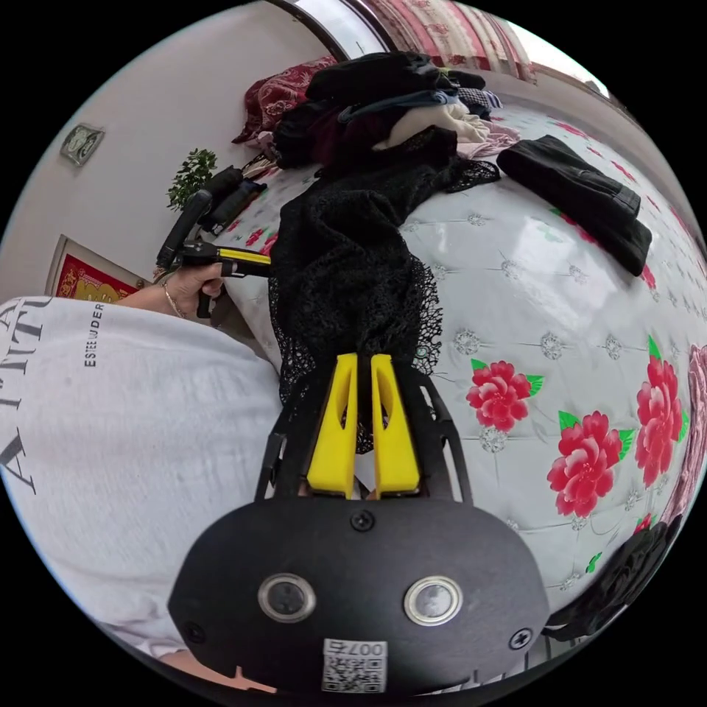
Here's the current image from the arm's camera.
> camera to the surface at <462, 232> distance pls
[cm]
About 28.8 centimetres.
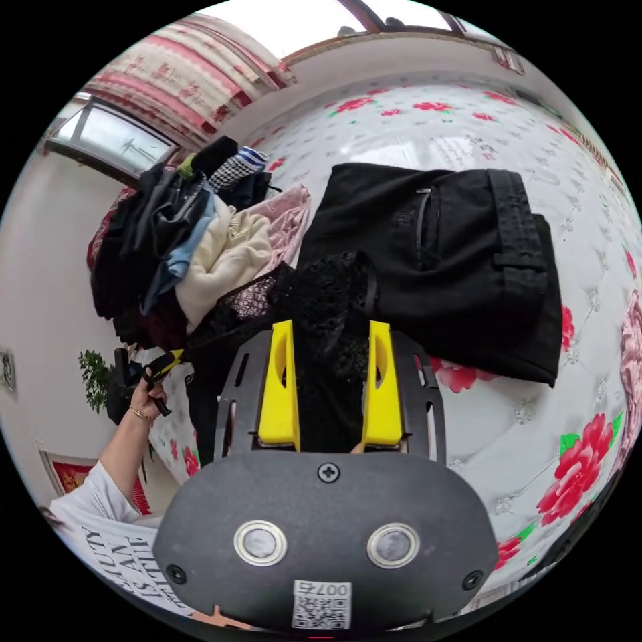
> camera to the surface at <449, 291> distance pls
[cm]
About 16.2 centimetres.
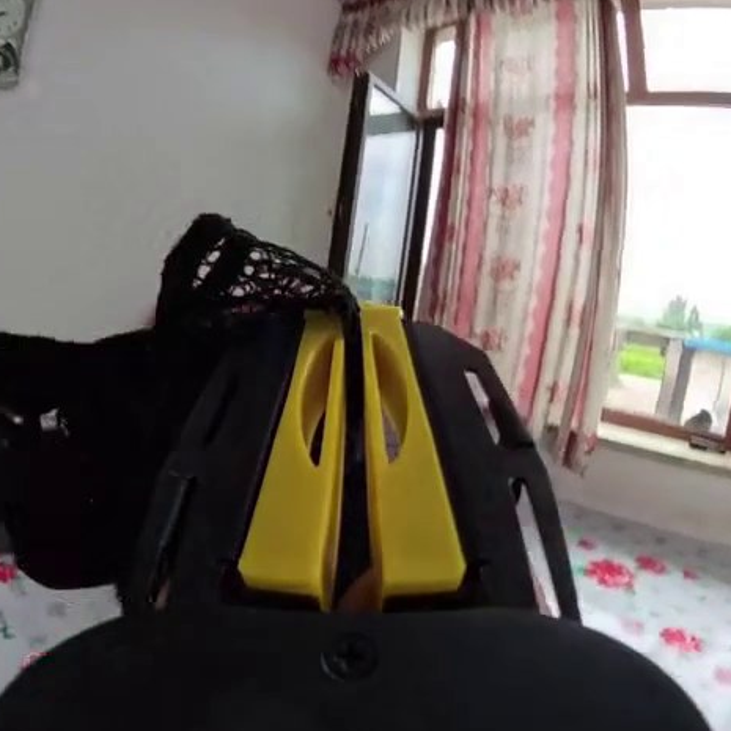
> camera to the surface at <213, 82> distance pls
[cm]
About 186.2 centimetres.
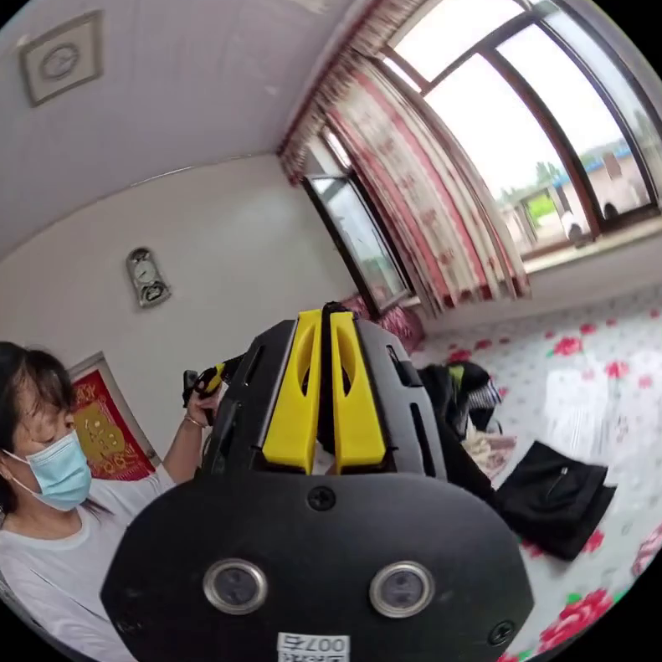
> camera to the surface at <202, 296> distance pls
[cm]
About 190.8 centimetres.
